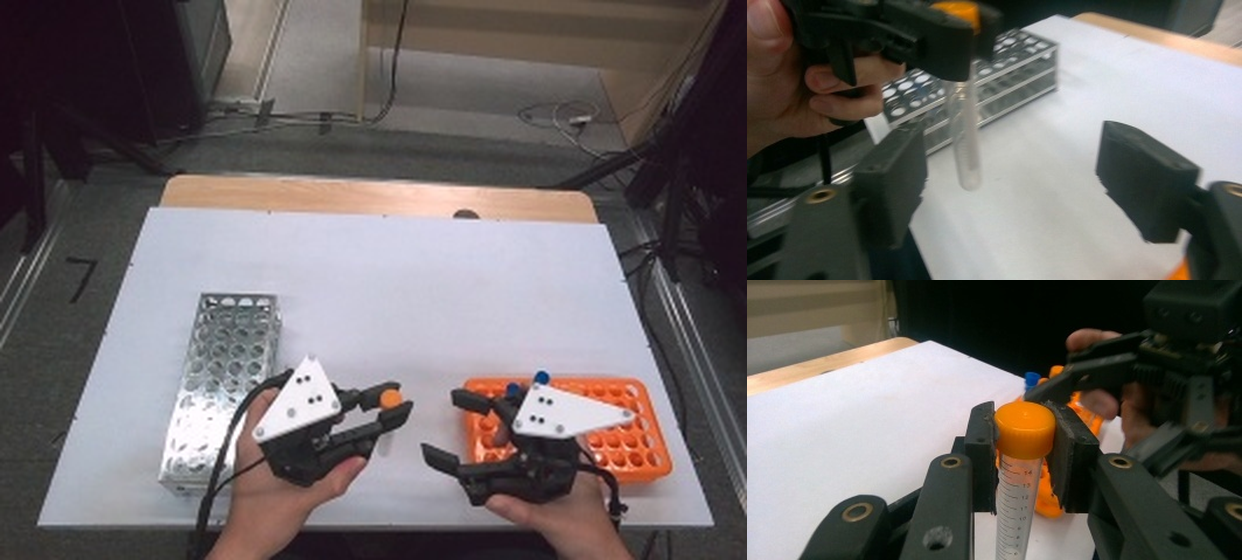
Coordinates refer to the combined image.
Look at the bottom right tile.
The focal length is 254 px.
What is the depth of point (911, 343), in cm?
65.7
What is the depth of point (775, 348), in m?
1.794
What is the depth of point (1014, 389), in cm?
50.7
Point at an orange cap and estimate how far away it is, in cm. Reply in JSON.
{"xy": [1025, 430], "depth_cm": 7.6}
